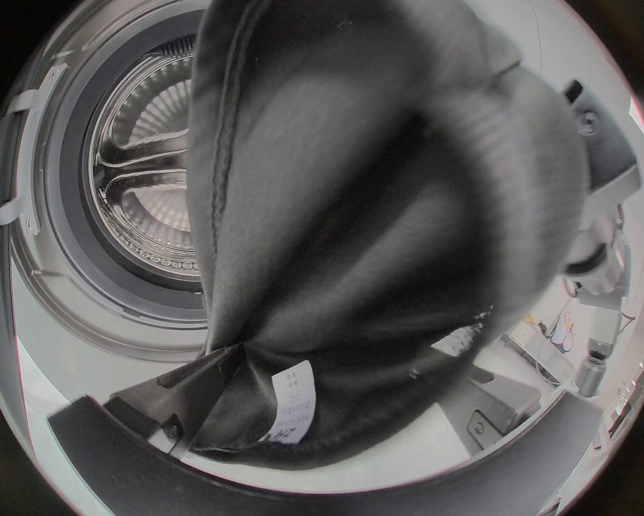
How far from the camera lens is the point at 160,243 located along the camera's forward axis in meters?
0.314

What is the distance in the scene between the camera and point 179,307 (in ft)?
0.486
